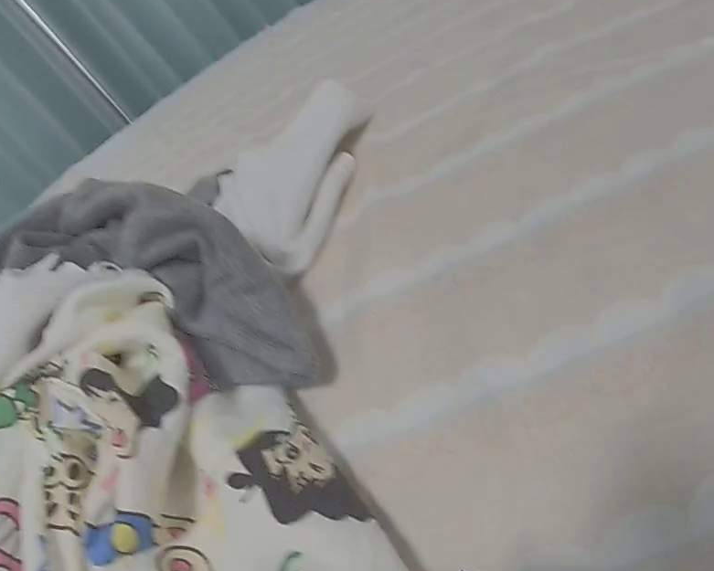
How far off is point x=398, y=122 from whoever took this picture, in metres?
0.363m
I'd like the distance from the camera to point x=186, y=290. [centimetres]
24.5cm
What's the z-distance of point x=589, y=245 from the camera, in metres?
0.208m
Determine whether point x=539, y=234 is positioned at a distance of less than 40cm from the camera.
yes
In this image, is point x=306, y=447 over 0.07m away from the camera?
yes
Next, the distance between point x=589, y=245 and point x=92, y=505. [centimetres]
23.7cm
